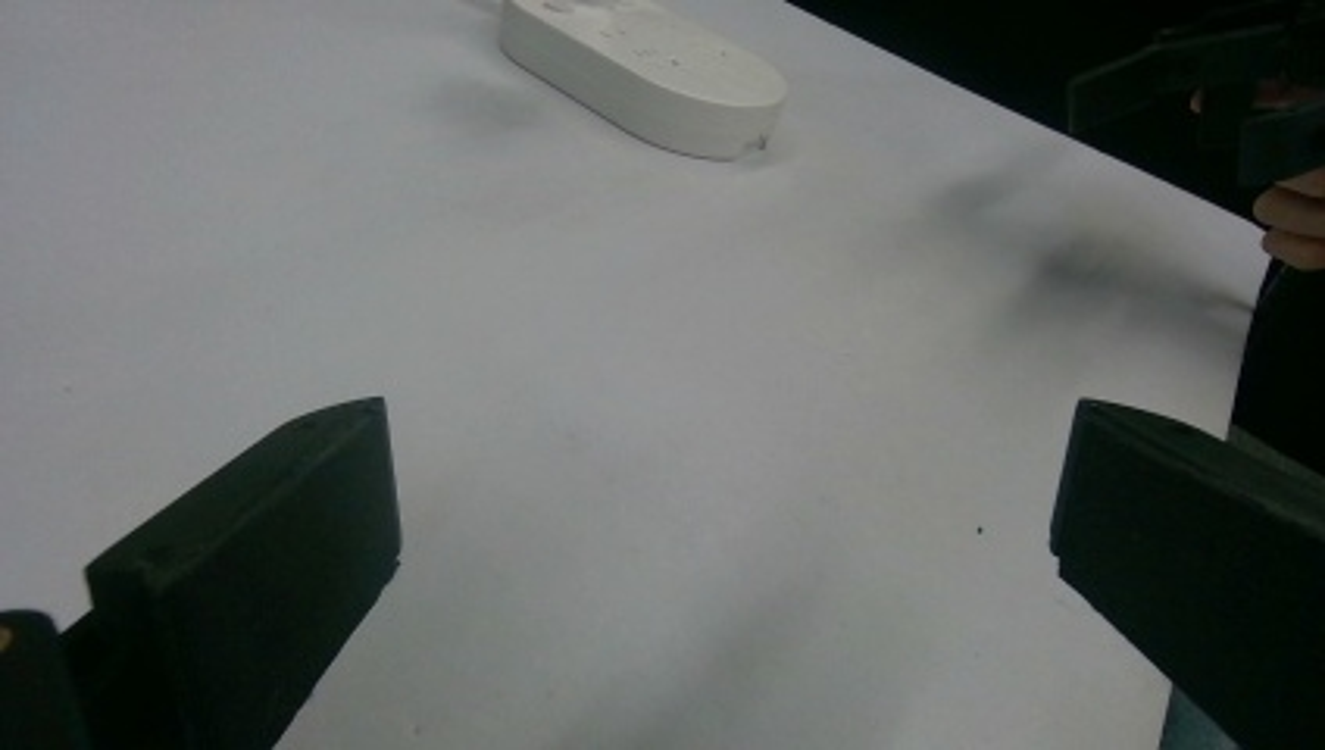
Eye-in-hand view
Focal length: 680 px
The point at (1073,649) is zero inches above the table.
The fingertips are three inches off the table.
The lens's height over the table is six inches.
